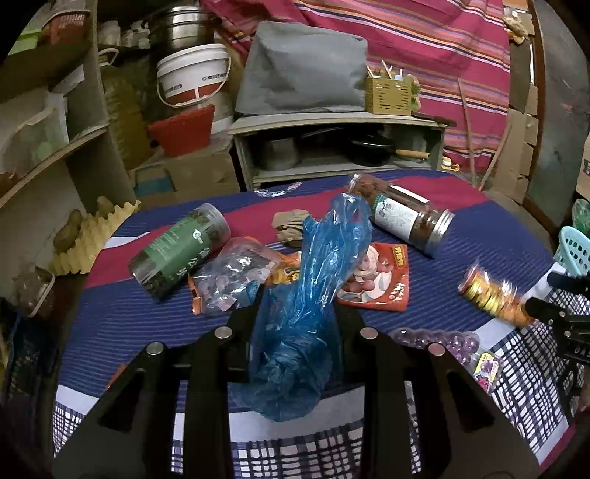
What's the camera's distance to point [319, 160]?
Roughly 85.3 cm
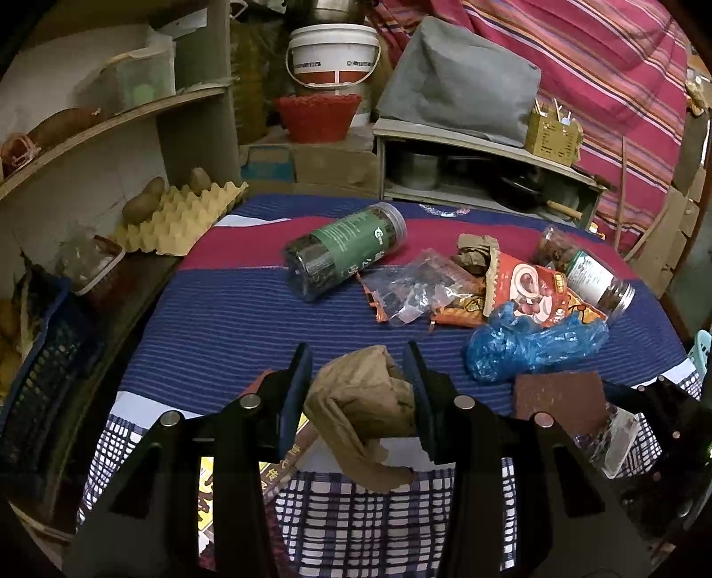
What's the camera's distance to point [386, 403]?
Roughly 8.3 cm
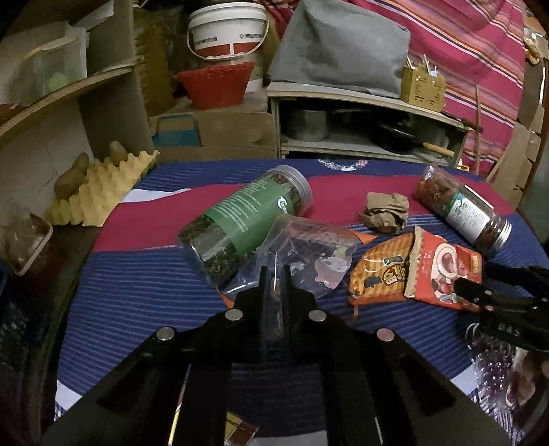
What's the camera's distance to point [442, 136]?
Roughly 61.7 cm
